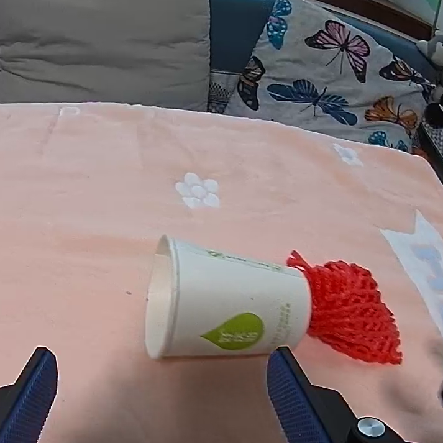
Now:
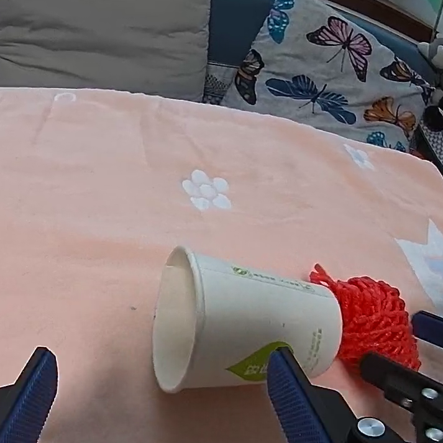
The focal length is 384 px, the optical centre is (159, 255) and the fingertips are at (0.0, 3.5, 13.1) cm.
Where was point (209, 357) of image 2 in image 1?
[186, 326]
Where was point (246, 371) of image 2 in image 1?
[220, 339]
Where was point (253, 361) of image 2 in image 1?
[225, 329]
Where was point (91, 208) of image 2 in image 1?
[91, 209]
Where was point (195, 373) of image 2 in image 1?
[176, 340]
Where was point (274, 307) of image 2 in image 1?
[244, 283]
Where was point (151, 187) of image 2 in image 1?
[146, 189]
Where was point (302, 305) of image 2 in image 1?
[270, 282]
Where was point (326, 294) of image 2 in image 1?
[296, 274]
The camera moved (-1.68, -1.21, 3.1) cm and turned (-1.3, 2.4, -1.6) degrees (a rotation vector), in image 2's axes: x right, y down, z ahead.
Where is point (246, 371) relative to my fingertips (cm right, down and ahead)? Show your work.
Match in image 1: (220, 339)
Lens distortion: too large to triangulate
Depth ≈ 15.9 cm
Right of the camera ≈ 3.8 cm
Down from the camera ≈ 5.0 cm
Offset = (right, down, depth) - fingertips = (3.8, 5.0, 15.9) - (0.0, 3.5, 13.1) = (3.8, 1.5, 2.8) cm
Between the fingers? no
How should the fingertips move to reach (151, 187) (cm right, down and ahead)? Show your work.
Match in image 1: (146, 189)
Lens distortion: small
Without the rotation = (146, 189) rotated by (1.3, -2.4, 1.6) degrees = (132, 179)
Parallax in x = 132 - 151 = -19 px
Pixels from centre = 132 - 159 = -27 px
Depth = (focal length × move right - pixels from centre × move ahead) / parallax = (384 × (-1.68) - (-27) × 3.1) / (-19) = (-645.12 - (-83.7)) / (-19) = -561.42 / (-19) = 29.5 cm
Right of the camera = (x - centre x) × depth / focal length = (151 - 159) × 29.5 / 384 = -0.6 cm
Down from the camera = (y - centre y) × depth / focal length = (187 - 255) × 29.5 / 384 = -5.2 cm
Offset = (right, down, depth) - fingertips = (-0.6, -5.2, 29.5) - (0.0, 3.5, 13.1) = (-0.6, -8.7, 16.4) cm
Between the fingers? no
